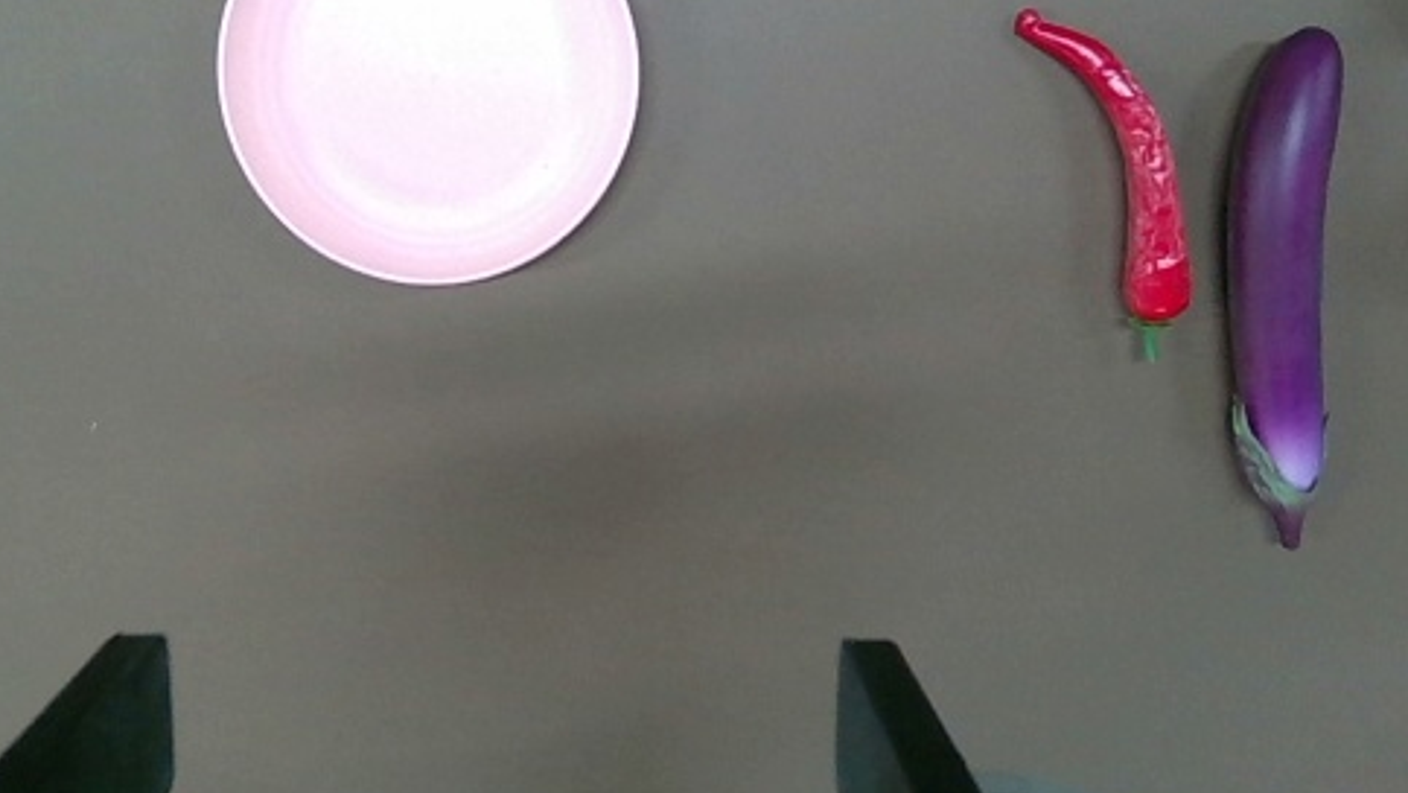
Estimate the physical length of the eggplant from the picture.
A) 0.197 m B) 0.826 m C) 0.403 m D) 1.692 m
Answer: A
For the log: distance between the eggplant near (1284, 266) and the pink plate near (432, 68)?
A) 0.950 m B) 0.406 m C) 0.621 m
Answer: B
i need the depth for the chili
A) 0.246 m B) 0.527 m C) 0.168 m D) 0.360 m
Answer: B
